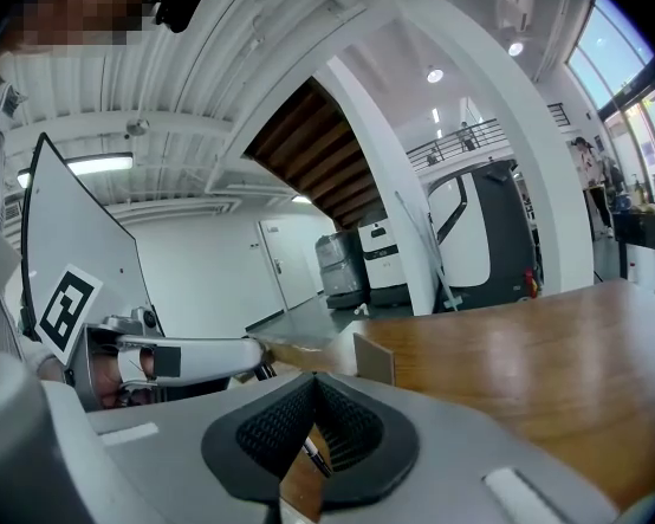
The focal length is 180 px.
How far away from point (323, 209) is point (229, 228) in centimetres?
174.0

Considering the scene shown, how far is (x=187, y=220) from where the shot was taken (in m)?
2.512

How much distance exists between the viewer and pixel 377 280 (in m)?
1.954

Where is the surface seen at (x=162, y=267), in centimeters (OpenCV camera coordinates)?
(-249.1, 3.2, 209.9)

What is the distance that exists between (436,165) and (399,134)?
71.97 inches

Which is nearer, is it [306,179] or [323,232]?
[306,179]

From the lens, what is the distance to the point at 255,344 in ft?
0.383

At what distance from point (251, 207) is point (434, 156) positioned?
18.595ft

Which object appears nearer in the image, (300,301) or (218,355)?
(218,355)

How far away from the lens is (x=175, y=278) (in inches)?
86.87

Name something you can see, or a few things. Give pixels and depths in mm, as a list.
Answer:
- pen holder (373, 357): 184 mm

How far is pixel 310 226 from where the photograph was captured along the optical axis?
4.523m

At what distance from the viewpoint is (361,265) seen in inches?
94.72

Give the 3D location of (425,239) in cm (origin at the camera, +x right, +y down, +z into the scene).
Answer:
(62.2, -15.1, 107.8)

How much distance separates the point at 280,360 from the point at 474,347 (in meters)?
2.083

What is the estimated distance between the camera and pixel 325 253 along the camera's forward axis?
244.2 centimetres

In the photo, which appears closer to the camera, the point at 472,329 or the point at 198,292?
the point at 472,329

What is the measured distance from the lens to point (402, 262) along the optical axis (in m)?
1.143
